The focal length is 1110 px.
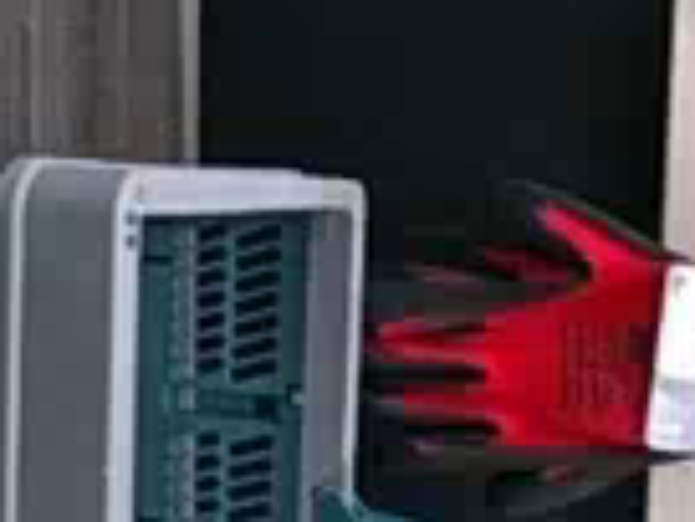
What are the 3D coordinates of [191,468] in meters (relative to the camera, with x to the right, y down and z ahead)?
(-0.062, 0.084, 0.455)

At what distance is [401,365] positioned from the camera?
1.502 ft

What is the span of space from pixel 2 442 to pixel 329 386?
0.194m

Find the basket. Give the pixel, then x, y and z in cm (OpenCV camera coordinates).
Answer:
(181, 468), at (-6.6, 8.4, 45.5)

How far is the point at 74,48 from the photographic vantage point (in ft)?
1.730

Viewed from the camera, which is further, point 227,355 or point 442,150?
point 442,150

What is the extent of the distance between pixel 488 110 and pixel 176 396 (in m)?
0.231

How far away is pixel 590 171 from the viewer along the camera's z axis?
56.0cm

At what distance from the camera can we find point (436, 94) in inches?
23.00

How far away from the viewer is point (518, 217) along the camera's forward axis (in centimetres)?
46.1

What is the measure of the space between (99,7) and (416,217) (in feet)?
0.633

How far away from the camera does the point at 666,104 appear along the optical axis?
21.46 inches

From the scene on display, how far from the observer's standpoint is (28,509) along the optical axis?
25.2 cm

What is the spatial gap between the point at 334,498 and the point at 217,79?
0.281 m

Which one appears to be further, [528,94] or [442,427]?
[528,94]

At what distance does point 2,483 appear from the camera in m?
0.252

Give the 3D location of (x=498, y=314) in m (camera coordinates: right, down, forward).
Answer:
(0.064, 0.022, 0.460)
